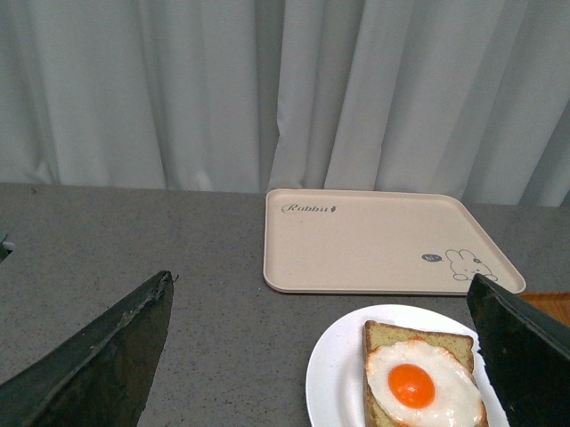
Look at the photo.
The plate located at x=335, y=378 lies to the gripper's right.
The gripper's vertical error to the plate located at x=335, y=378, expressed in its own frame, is 9.7 inches down.
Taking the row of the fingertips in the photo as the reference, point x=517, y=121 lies above it.
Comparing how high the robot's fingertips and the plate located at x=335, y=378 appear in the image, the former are higher.
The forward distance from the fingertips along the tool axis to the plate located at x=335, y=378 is 5.8 inches.
